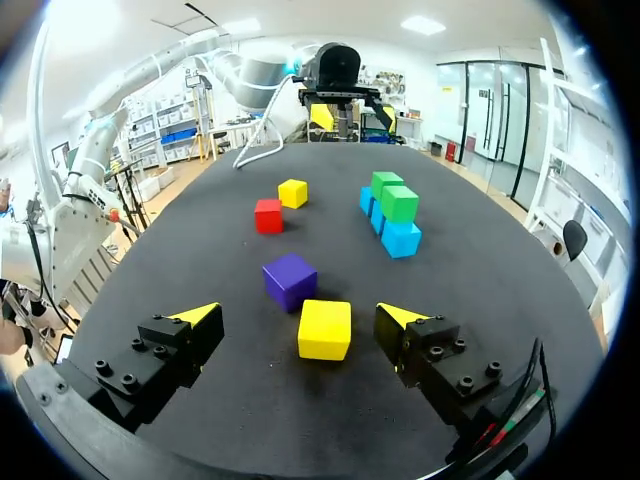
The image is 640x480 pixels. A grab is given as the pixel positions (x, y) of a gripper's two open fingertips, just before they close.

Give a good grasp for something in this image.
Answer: [[250, 222], [292, 221]]

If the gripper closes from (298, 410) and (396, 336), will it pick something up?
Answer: No

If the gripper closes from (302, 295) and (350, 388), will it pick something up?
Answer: No

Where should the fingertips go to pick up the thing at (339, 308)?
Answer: [[285, 336], [362, 338]]

